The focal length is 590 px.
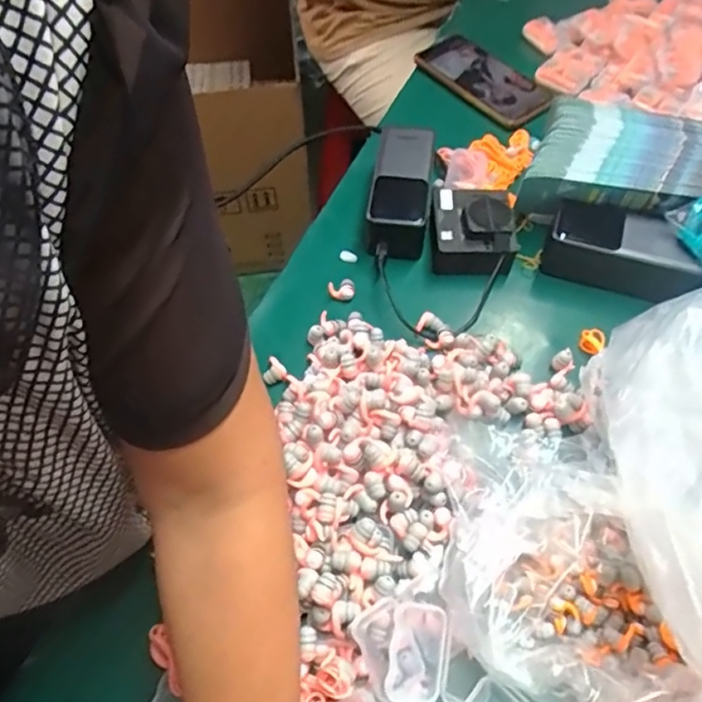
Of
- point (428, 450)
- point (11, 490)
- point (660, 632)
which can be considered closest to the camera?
point (11, 490)

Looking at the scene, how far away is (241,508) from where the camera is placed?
28.7 centimetres

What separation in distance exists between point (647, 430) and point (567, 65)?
1.633 feet

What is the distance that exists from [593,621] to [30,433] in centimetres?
34.8

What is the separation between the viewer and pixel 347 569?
0.39 meters

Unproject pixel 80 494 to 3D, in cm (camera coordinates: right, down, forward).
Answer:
(-13.3, 7.0, 28.9)

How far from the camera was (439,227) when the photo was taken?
53.4 centimetres

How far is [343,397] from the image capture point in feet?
1.44

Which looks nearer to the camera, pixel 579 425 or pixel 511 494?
pixel 511 494

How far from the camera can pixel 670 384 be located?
1.145ft

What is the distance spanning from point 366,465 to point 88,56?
11.99 inches

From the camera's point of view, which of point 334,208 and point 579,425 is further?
point 334,208

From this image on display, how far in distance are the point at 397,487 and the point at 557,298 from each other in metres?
0.24

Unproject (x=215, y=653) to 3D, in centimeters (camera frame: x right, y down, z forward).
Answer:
(-6.6, 14.6, 28.5)

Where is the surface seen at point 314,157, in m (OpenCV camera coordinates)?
(-0.094, -0.496, 1.513)

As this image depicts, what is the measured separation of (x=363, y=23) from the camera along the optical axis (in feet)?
3.31

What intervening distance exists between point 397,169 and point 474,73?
229 mm

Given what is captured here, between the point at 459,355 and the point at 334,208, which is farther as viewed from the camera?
the point at 334,208

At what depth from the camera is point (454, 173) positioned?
605 mm

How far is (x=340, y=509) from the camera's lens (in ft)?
1.32

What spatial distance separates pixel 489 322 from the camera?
0.53 m

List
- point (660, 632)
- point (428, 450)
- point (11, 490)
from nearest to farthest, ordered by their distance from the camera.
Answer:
1. point (11, 490)
2. point (660, 632)
3. point (428, 450)

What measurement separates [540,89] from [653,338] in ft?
1.33
